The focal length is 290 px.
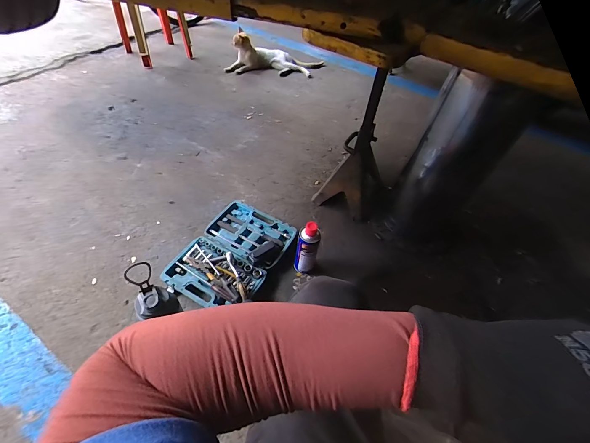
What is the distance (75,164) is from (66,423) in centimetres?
130.8

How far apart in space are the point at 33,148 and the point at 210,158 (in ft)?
2.343

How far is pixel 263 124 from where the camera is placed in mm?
1405

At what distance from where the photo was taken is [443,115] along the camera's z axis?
777mm

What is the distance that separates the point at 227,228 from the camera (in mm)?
1006

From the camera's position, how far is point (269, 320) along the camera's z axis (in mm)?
204

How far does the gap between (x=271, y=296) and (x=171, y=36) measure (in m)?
1.851

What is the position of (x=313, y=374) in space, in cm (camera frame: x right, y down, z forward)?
(1.2, 9.5, 18.2)

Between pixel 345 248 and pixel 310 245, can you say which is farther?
pixel 345 248

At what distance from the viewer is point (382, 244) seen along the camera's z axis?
1.009 meters

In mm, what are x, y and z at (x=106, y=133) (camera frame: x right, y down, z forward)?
(-838, -392, 1300)

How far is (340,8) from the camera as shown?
0.601m

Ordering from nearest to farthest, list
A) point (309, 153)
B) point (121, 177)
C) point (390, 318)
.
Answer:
point (390, 318) → point (121, 177) → point (309, 153)

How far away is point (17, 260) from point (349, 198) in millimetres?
1067

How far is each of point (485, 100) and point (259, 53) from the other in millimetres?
1447

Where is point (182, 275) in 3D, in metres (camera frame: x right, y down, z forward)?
(-0.338, 0.162, 0.877)

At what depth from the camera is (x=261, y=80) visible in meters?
1.676

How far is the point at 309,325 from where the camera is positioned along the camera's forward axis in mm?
198

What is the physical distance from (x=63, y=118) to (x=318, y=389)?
1693 mm

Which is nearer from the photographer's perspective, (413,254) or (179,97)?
(413,254)

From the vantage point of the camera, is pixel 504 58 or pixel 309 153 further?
pixel 309 153

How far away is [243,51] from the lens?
1.676m

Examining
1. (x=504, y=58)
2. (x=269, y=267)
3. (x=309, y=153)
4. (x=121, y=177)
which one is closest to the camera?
(x=504, y=58)
